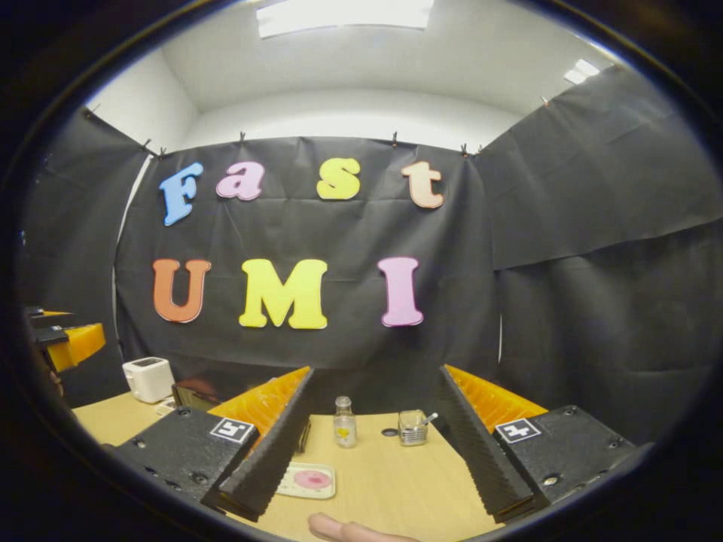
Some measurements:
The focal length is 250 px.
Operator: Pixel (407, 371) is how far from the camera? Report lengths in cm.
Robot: 96.2cm.
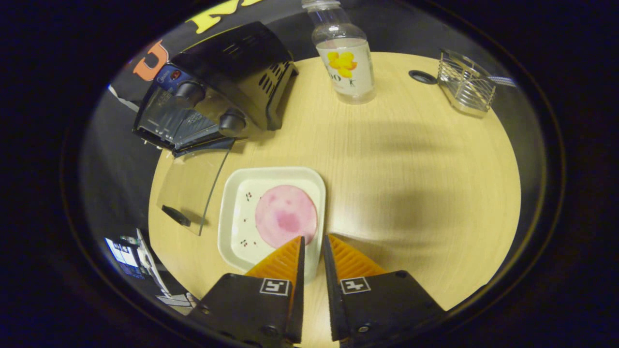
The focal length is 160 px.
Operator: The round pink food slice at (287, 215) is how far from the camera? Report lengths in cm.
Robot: 16.6cm.
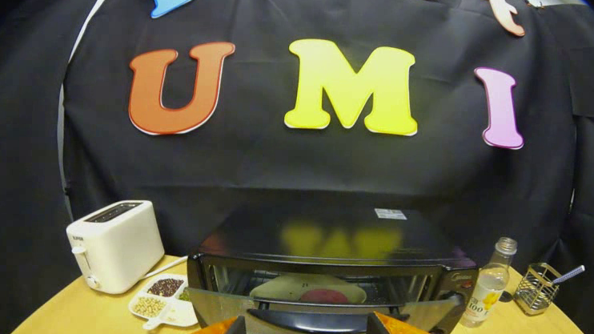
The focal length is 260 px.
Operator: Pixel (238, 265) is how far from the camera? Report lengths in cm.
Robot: 22.9cm.
